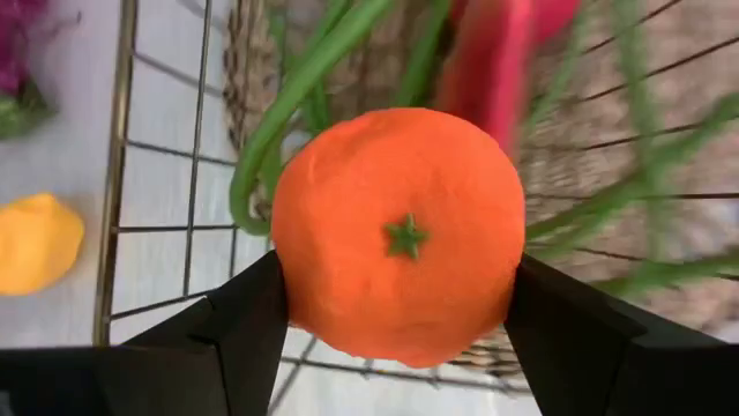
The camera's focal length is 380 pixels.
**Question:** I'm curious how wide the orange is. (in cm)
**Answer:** Probably around 6.1 centimetres.

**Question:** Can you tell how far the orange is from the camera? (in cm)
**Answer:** It's roughly 8.7 centimetres from the lens.

